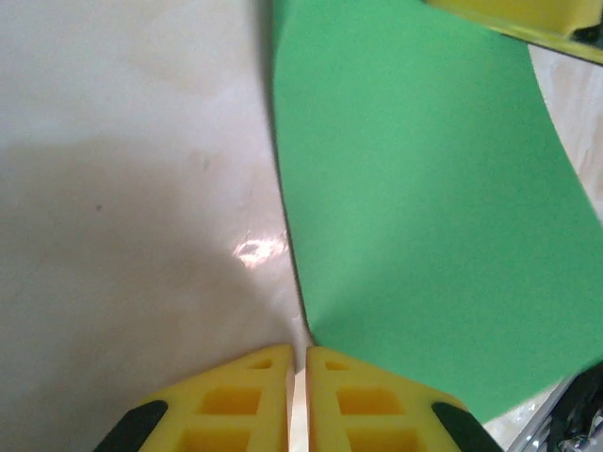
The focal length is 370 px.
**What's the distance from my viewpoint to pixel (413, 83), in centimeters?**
9.6 cm

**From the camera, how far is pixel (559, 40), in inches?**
2.7 in

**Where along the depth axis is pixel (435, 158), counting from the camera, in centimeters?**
10.9 cm

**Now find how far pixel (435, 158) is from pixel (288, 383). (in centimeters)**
7.5 cm

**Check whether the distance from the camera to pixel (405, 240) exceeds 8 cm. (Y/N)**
Y

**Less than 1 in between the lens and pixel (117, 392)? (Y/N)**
N

